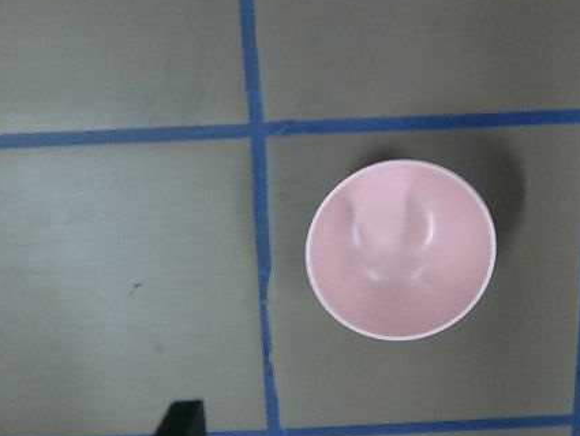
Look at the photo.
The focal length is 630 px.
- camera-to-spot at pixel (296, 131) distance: 430 millimeters
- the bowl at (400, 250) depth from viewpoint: 450 millimeters
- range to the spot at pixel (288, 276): 463 millimeters
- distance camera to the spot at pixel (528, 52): 403 millimeters
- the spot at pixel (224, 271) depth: 464 millimeters
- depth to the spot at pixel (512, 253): 447 millimeters
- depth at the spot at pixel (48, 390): 502 millimeters
